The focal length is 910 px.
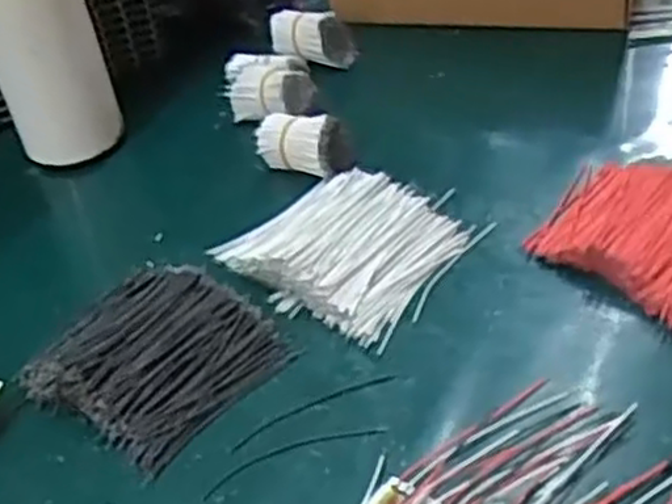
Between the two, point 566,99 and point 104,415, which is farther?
point 566,99

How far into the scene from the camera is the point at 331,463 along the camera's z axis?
15.01 inches

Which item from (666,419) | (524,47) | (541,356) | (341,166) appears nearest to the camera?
(666,419)

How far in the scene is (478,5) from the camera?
0.616 metres

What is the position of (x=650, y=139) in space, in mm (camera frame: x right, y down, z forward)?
(181, -65, 520)

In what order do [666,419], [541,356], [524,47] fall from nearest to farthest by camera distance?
[666,419], [541,356], [524,47]

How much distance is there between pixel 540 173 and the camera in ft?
1.684

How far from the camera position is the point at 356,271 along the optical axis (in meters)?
0.451

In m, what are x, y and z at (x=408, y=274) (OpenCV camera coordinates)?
(0.036, 0.011, 0.454)

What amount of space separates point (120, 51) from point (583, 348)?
378 mm

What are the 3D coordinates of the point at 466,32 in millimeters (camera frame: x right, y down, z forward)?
(91, -153, 634)

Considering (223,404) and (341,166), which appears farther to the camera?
(341,166)

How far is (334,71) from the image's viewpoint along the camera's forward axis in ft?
2.014

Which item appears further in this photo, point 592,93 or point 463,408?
point 592,93

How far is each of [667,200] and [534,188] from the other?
76mm

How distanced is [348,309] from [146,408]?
105mm

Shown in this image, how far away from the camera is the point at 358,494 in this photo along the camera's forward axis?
1.205ft

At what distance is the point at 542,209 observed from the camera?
49.0 centimetres

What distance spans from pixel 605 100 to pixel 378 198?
6.86 inches

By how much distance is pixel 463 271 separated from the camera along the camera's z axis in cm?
46.0

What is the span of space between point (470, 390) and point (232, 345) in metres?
0.112

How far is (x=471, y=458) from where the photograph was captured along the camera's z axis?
14.59 inches

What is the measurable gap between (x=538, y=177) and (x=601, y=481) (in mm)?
207
